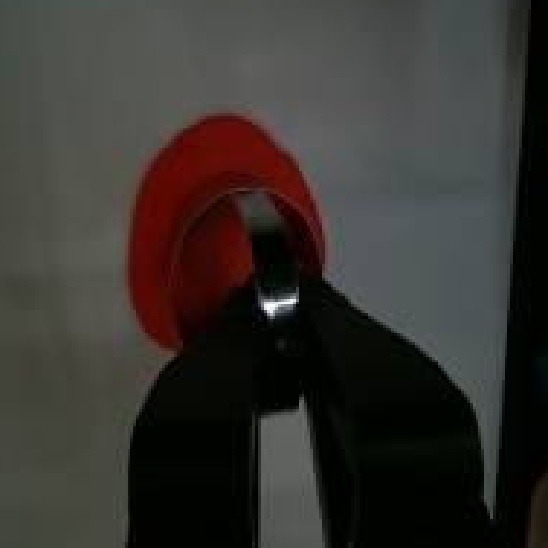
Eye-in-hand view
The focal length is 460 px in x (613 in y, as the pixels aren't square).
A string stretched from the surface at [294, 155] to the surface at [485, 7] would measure 11 centimetres.
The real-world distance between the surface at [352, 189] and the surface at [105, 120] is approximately 12 centimetres.
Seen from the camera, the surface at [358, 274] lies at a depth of 23 centimetres.
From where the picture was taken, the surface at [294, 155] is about 21 centimetres away.
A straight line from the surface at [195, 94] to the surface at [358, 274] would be 10 centimetres long.
